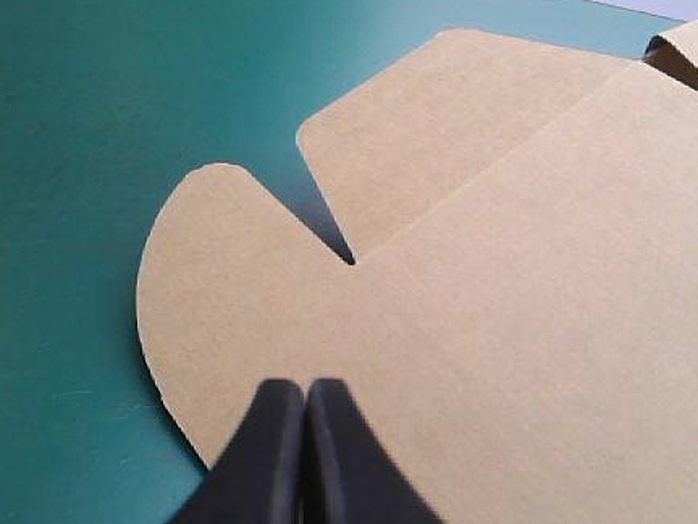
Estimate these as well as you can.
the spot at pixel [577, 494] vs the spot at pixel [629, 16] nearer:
The spot at pixel [577, 494]
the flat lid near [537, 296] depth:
34 cm
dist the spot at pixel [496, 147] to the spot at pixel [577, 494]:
16 cm
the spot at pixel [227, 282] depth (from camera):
36 cm
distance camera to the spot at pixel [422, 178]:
38 cm
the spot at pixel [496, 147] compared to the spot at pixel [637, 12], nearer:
The spot at pixel [496, 147]
